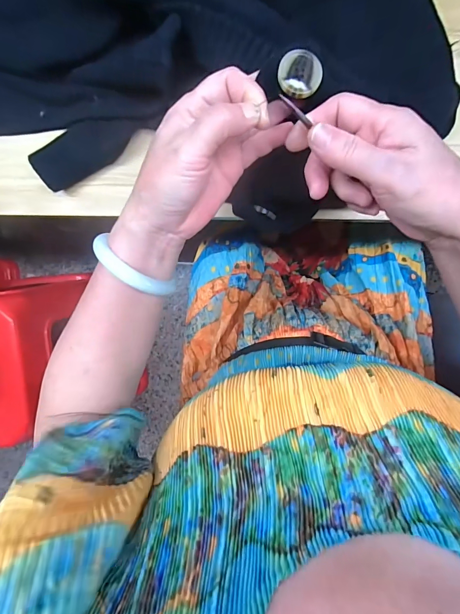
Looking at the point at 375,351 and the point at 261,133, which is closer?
the point at 261,133

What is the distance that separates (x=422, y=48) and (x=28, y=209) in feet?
1.47

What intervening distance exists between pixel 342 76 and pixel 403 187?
7.38 inches

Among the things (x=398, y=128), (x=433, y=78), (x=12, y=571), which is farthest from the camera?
(x=433, y=78)

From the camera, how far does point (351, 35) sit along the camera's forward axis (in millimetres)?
308

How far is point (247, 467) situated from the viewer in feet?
0.68

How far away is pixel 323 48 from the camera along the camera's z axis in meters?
0.31

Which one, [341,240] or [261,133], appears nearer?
[261,133]

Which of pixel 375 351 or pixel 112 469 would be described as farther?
pixel 375 351

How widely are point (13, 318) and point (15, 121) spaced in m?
0.41

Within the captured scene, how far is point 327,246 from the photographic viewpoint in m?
0.71

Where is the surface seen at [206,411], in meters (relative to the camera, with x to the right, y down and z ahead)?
(-0.016, 0.074, 0.242)

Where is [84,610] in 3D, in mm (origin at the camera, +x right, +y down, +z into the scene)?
(-61, 127, 144)

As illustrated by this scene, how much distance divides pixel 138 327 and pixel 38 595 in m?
0.18

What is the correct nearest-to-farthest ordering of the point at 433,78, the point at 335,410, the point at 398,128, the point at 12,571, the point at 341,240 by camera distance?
the point at 12,571 → the point at 398,128 → the point at 335,410 → the point at 433,78 → the point at 341,240

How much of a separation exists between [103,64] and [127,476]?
380 mm

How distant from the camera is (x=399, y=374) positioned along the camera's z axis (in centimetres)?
24.7

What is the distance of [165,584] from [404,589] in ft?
0.35

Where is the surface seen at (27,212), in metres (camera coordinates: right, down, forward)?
(-0.244, -0.114, 0.415)

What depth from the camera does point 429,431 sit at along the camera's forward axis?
0.672 feet

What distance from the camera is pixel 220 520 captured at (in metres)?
0.18

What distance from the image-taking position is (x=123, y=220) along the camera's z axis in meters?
0.24

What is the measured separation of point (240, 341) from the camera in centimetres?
44.2
